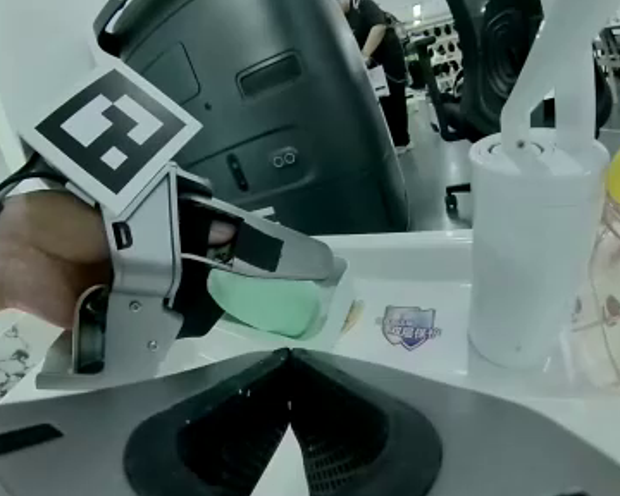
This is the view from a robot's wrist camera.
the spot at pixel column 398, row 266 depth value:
0.204 meters
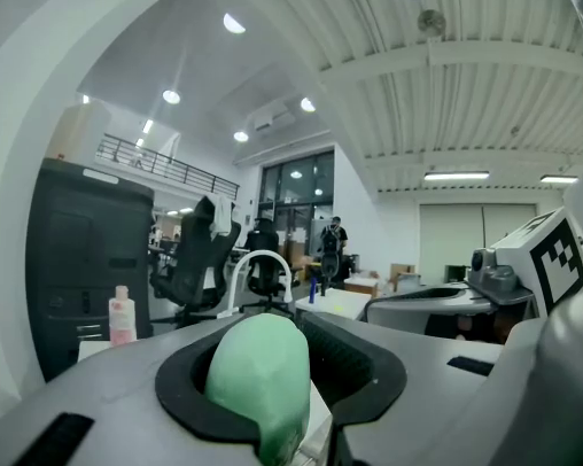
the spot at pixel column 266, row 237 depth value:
1.837 meters
